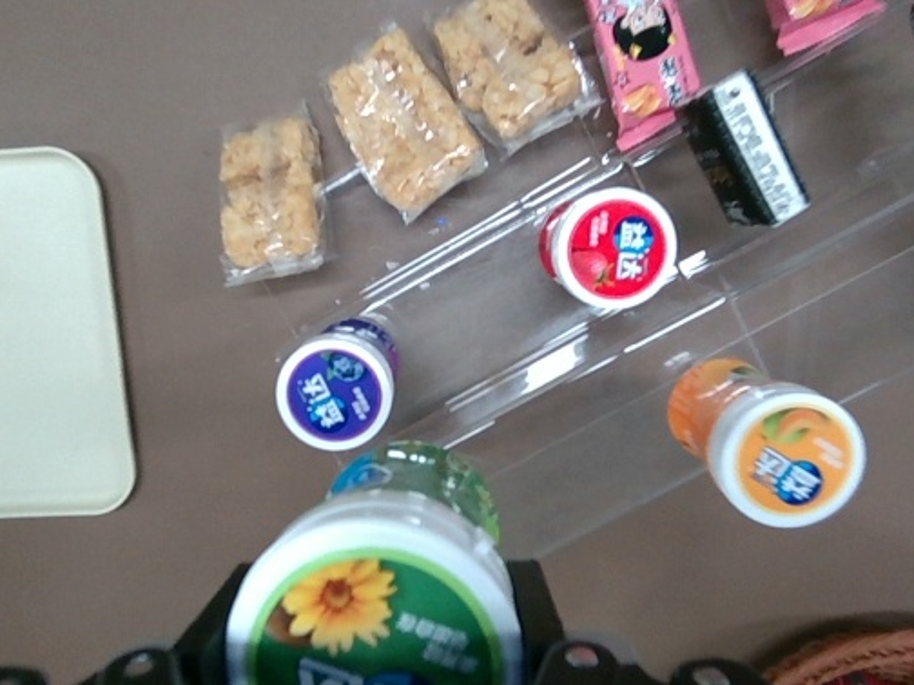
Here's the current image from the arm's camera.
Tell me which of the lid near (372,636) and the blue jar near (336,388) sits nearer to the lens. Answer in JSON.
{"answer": "lid"}
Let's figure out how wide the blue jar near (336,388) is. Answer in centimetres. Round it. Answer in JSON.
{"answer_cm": 6}
